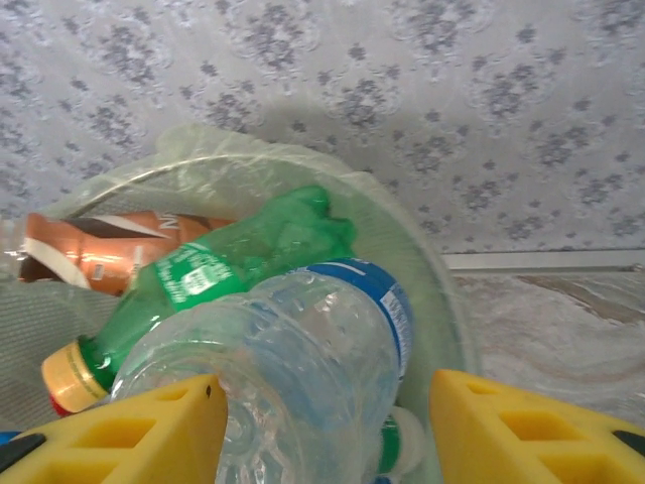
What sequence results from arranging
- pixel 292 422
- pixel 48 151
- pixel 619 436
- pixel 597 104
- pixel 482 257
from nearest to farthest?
pixel 619 436 → pixel 292 422 → pixel 597 104 → pixel 48 151 → pixel 482 257

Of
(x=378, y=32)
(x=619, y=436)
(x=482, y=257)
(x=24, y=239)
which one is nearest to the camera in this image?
(x=619, y=436)

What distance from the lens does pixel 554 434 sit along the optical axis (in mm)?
69

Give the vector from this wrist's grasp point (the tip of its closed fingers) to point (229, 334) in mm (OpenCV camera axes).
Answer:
(-26, -11, 11)

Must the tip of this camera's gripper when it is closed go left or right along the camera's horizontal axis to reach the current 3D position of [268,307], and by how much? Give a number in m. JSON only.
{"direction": "left", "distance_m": 0.018}

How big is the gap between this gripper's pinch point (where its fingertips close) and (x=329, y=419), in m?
0.016

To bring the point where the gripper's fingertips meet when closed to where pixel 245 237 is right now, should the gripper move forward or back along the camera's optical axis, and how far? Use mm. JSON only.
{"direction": "forward", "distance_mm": 103}

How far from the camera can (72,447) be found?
0.061 metres

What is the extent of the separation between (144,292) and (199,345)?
97 mm

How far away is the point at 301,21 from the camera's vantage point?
27.0 centimetres

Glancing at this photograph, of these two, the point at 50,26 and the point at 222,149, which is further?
the point at 50,26

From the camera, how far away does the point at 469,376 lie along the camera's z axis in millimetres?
85

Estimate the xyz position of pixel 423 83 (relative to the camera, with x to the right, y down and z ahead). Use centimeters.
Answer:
(7.8, -12.4, 30.5)

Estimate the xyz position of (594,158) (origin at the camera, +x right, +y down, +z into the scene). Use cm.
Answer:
(24.9, -7.7, 36.0)

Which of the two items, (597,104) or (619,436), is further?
(597,104)

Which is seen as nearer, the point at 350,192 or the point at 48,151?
the point at 350,192

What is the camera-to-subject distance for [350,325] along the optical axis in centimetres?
12.9

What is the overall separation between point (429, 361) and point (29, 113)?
400 millimetres

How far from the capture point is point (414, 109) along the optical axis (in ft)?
1.071

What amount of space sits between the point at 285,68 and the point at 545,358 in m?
0.384

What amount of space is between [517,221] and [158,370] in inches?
17.27

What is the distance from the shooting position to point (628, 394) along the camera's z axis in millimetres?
382

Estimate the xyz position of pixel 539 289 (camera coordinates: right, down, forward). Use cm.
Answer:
(25.0, 5.5, 45.3)

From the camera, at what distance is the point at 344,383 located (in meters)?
0.113

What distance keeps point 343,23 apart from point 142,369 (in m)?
0.256

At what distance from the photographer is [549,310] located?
0.438 metres

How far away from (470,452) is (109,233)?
0.690 ft
